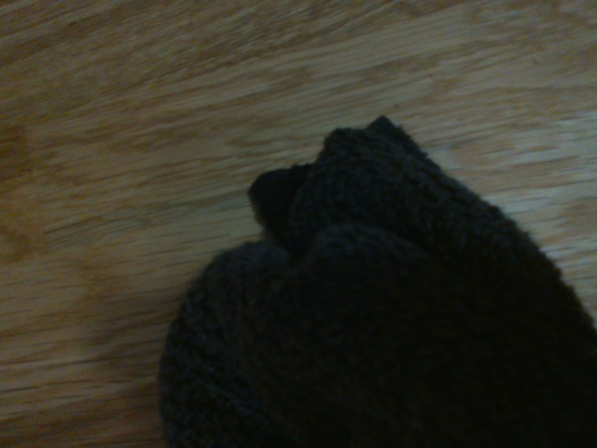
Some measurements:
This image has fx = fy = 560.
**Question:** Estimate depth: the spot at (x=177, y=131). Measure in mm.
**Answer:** 213 mm or so.

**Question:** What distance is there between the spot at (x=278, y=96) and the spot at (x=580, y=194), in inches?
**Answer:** Looks like 4.5 in.

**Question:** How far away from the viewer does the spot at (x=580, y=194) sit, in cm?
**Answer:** Roughly 19.9 cm from the viewpoint.

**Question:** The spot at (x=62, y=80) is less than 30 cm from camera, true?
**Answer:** yes

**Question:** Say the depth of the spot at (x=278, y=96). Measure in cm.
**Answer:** Around 21.3 cm.

